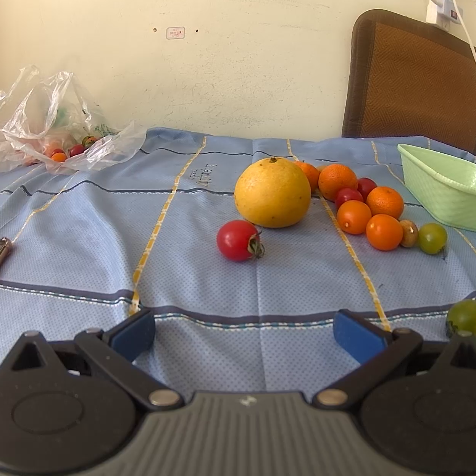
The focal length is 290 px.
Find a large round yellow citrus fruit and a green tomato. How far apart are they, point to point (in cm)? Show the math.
Large round yellow citrus fruit: pixel (273, 189), depth ≈ 20.9 cm
Green tomato: pixel (432, 234), depth ≈ 20.5 cm
Difference in the image plane ≈ 14.1 cm
Depth difference = 20.9 − 20.5 = 0.4 cm
Total distance = √(difference in the image plane² + depth difference²) = √(14.1² + 0.4²) = 14.1 cm
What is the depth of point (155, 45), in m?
0.402
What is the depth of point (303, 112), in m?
0.489
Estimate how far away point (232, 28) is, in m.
0.392
